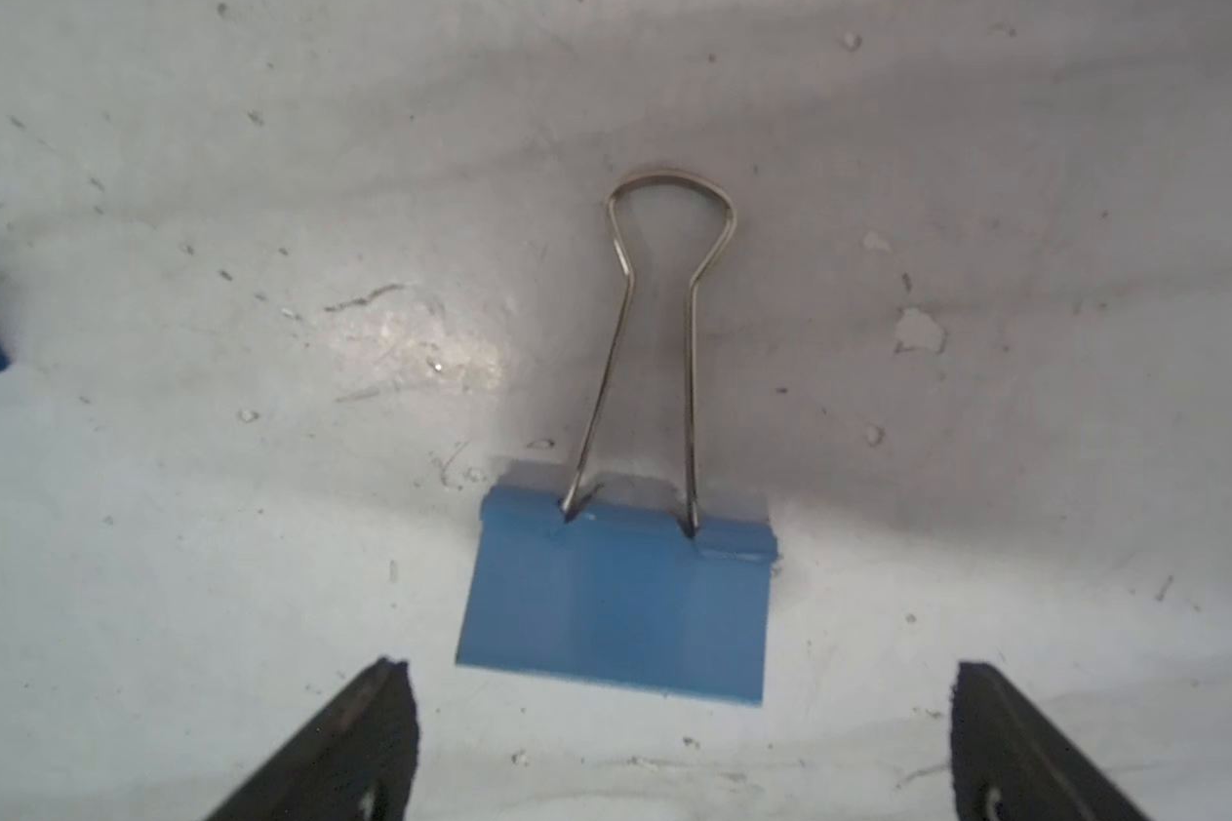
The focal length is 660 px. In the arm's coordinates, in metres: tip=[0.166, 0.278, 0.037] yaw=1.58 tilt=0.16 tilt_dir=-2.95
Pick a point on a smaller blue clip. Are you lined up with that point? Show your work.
Smaller blue clip: at (616, 602)
Spot straight below the gripper: (691, 629)
Gap right in the image ≈ -0.013 m
Gap up in the image ≈ 0.003 m
Image right, in the arm's axes = (cos(yaw), sin(yaw)) = (cos(1.58), sin(1.58)) = (-0.009, 1.000)
Image up, in the arm's axes = (-sin(yaw), cos(yaw)) = (-1.000, -0.009)
Move = gap right × image right + gap up × image up = -0.013 × (-0.009, 1.000) + 0.003 × (-1.000, -0.009) = (-0.003, -0.013) m
New position = tip + move = (0.166, 0.278) + (-0.003, -0.013) = (0.163, 0.265) m
Length of the move = √((-0.003)² + (-0.013)²) = 0.013 m
Lined up (within 0.02 m)? 0.013 < 0.02, so yes
